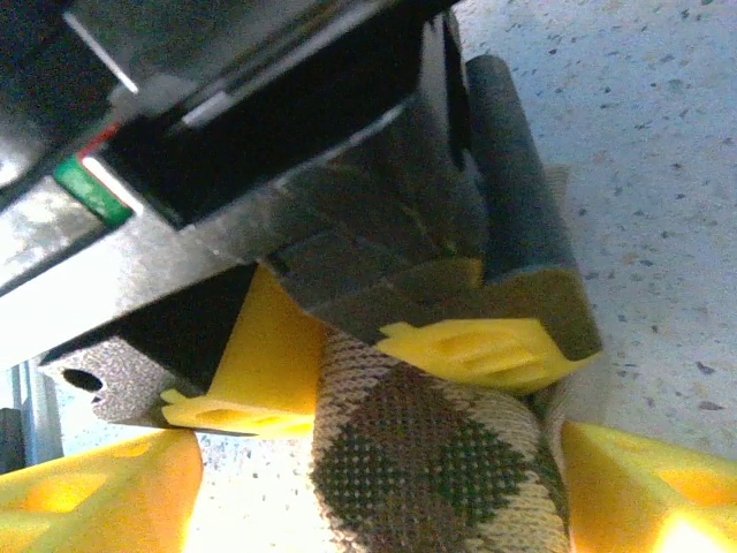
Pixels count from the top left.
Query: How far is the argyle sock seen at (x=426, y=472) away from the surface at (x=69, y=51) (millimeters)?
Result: The estimated distance from the surface at (x=69, y=51) to the argyle sock seen at (x=426, y=472) is 66 millimeters.
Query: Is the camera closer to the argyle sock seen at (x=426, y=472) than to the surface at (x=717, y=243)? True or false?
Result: true
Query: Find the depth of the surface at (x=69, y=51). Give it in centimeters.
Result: The range from the camera to the surface at (x=69, y=51) is 3.3 centimeters.
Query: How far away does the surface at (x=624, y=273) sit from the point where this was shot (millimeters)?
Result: From where the picture was taken, the surface at (x=624, y=273) is about 108 millimeters away.
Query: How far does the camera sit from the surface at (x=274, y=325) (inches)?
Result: The estimated depth of the surface at (x=274, y=325) from the camera is 3.2 inches.
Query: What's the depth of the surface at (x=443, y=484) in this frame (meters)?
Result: From where the picture was taken, the surface at (x=443, y=484) is about 0.068 meters away.
